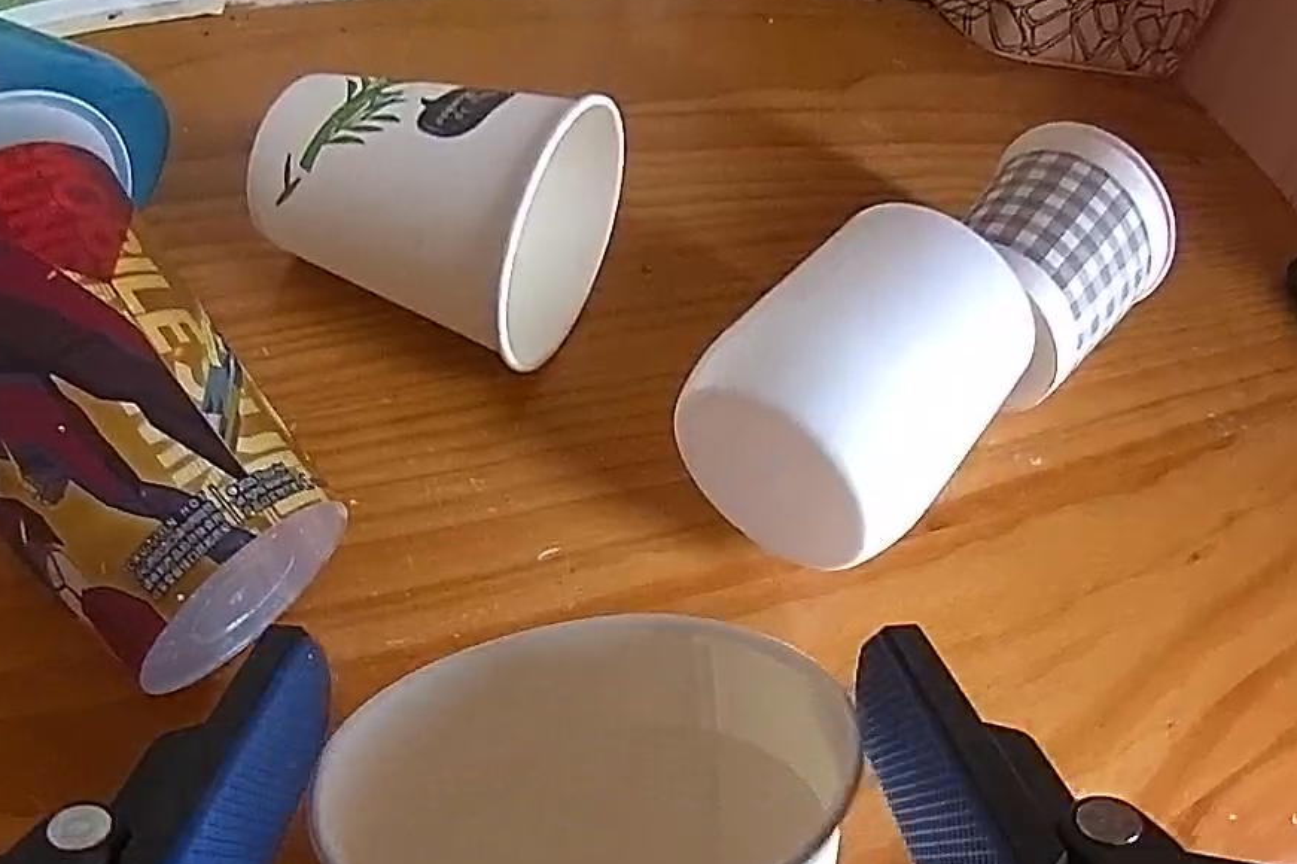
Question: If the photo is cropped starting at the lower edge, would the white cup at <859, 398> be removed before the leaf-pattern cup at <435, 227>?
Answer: Yes

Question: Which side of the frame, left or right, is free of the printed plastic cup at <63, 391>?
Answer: Right

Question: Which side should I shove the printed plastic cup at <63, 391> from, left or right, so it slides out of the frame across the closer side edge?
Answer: Right

